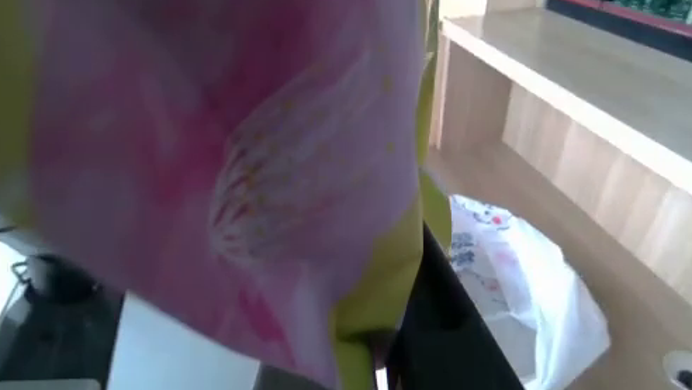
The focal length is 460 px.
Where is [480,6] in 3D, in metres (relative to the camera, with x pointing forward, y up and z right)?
(0.852, 0.336, 0.237)

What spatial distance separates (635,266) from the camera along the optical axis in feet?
2.184

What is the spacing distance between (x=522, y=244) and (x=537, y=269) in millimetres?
41

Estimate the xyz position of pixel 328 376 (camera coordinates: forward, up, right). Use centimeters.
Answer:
(7.2, -2.9, -0.3)

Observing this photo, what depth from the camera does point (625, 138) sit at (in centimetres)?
46.7

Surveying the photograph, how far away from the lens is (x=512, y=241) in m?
0.617

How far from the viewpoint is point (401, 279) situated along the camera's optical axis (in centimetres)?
8.0

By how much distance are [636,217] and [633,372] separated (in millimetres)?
235

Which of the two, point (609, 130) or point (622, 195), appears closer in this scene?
point (609, 130)

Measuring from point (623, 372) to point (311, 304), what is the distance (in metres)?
0.584

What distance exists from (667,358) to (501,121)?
0.528 meters

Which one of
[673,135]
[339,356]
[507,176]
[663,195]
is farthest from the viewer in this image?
[507,176]

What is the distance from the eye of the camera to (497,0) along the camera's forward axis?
2.751ft

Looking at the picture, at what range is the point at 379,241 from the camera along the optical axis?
0.074 meters

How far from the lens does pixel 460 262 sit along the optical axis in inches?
26.22

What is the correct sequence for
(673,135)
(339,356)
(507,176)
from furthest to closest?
(507,176)
(673,135)
(339,356)

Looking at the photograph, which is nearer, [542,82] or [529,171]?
[542,82]

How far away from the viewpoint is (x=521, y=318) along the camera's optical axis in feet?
1.897

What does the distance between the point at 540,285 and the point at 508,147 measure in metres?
0.446

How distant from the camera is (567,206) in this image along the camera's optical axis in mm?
786

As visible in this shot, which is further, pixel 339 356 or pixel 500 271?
pixel 500 271

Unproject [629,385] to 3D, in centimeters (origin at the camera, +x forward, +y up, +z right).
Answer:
(51.3, -20.8, 30.8)

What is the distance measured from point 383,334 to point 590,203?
77.0cm
